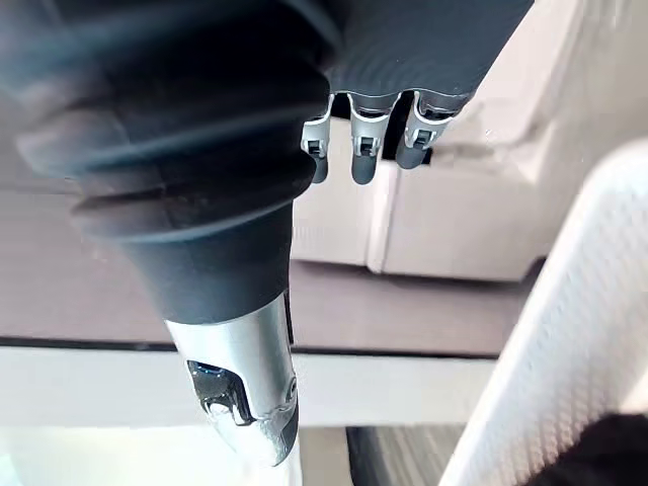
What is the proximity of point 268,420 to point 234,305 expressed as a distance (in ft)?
0.153

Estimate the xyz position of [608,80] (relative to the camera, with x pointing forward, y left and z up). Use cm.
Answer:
(41.6, -40.4, 23.7)

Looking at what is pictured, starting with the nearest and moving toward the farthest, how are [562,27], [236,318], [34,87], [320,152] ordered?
[34,87], [236,318], [320,152], [562,27]

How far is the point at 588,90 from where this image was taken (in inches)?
16.31

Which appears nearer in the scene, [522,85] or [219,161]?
[219,161]

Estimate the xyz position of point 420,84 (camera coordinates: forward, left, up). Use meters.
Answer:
(0.078, -0.027, 0.043)

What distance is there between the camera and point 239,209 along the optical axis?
5.4 cm

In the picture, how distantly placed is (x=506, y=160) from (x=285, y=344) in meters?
0.507

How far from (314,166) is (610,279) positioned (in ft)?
0.665

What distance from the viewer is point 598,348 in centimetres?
19.5

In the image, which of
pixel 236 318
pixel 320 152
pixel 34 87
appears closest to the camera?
pixel 34 87

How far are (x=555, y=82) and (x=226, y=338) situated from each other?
1.761 ft

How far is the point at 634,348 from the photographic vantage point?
0.198m

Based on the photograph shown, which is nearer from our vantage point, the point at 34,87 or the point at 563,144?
the point at 34,87

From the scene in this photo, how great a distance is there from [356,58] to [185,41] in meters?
0.038

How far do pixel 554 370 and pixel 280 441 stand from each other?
0.192m

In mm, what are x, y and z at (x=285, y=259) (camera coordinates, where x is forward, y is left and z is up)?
(76, 7, -2)

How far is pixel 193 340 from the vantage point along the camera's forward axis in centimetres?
7.4

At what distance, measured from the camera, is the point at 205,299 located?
0.215 feet

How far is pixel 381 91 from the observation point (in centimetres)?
7.8

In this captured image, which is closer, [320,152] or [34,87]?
[34,87]

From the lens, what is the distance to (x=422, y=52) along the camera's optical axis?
0.068 m

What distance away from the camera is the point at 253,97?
4.8cm
